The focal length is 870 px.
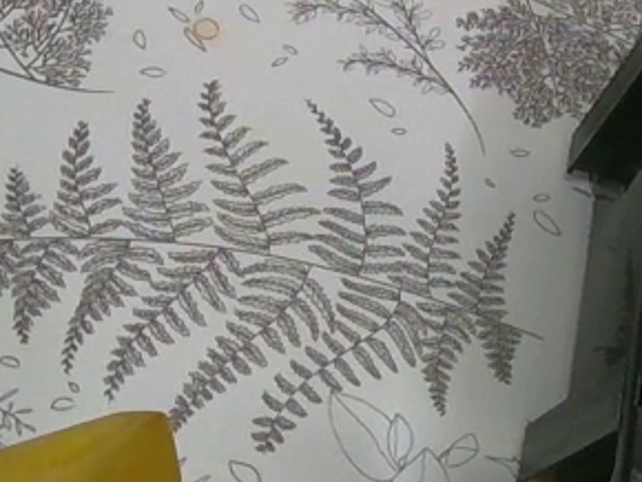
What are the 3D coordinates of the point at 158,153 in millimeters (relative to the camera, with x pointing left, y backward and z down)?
(45, -247, -25)

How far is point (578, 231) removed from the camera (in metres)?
0.247

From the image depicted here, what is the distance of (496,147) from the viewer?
0.840 feet

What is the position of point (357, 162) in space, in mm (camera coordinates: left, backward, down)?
(-11, -251, -23)

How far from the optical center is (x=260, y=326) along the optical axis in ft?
0.757

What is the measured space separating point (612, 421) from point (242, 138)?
0.135m

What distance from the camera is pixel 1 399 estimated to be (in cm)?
22.0

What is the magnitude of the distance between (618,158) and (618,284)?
39 mm

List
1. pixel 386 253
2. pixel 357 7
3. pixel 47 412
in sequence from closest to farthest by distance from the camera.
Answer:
1. pixel 47 412
2. pixel 386 253
3. pixel 357 7

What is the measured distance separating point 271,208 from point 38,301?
0.204ft

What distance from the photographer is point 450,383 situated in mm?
228

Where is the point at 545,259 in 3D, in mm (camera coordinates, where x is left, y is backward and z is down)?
(-64, -243, 6)

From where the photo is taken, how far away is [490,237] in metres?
0.245

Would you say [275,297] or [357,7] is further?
[357,7]

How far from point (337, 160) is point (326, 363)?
5.9 cm

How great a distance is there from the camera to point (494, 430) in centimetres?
22.5

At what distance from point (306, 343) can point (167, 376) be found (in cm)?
3.5

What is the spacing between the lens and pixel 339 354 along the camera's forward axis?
0.752ft

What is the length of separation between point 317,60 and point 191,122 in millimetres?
43

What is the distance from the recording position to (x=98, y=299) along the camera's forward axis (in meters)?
0.231

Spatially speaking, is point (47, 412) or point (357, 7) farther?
point (357, 7)

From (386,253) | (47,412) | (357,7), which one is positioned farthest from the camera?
(357,7)

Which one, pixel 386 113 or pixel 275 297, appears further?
pixel 386 113
